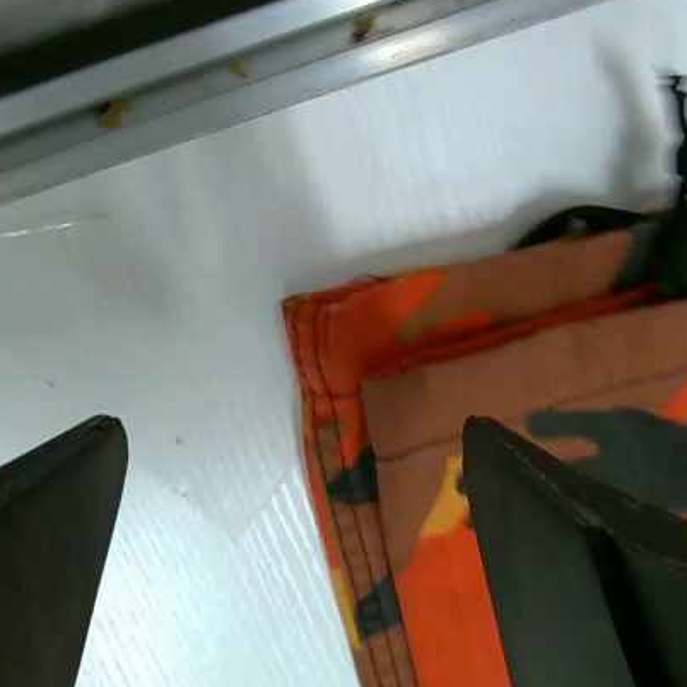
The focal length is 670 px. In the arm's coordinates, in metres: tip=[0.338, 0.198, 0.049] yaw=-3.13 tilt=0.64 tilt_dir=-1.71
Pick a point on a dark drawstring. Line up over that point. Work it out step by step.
Dark drawstring: at (681, 193)
Where the gripper would land: (281, 383)
Offset right in the picture ≈ 0.106 m
Offset up in the picture ≈ 0.051 m
Picture right, in the arm's axes = (cos(yaw), sin(yaw)) = (cos(-3.13), sin(-3.13)) = (-1.000, -0.012)
Picture up, in the arm's axes = (-sin(yaw), cos(yaw)) = (0.012, -1.000)
Move = offset right * picture right + offset up * picture up = 0.106 * (-1.000, -0.012) + 0.051 * (0.012, -1.000) = (-0.105, -0.052) m
New position = tip + move = (0.338, 0.198) + (-0.105, -0.052) = (0.233, 0.146) m
Distance to move = sqrt((-0.105)^2 + (-0.052)^2) = 0.117 m
Already lined up (within 0.02 m)? 0.117 >= 0.02, so no
